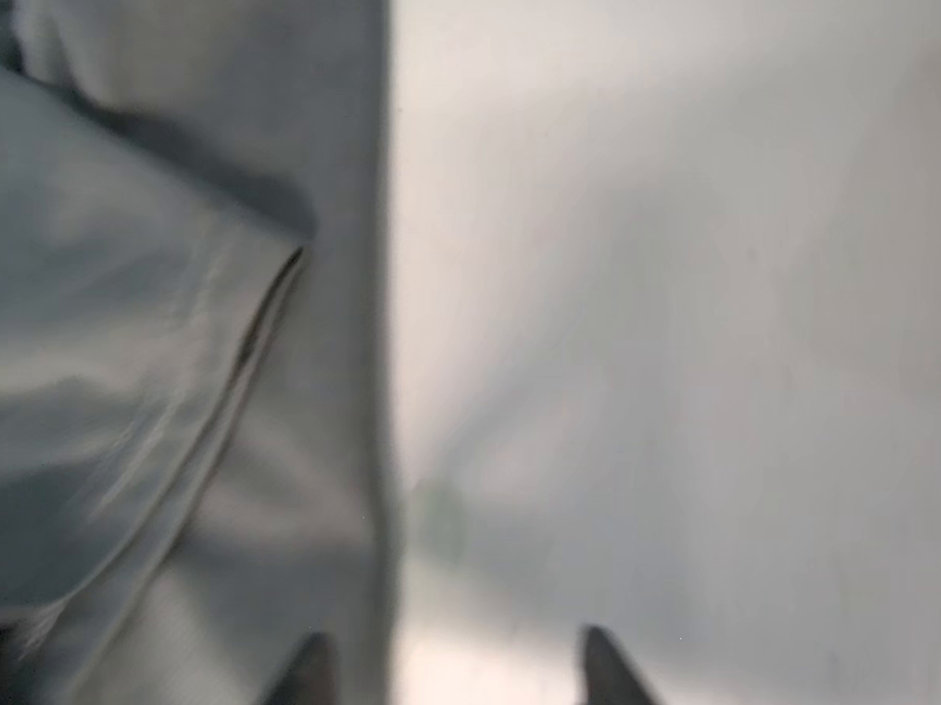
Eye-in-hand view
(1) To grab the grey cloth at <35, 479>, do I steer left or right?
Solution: left
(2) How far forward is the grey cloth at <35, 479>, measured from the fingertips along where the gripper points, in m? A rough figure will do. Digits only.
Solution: 0.04
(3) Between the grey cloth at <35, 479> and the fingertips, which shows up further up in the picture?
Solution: the grey cloth at <35, 479>
